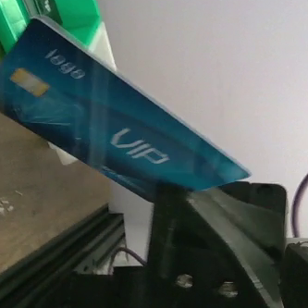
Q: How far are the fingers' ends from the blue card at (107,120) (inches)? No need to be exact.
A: 2
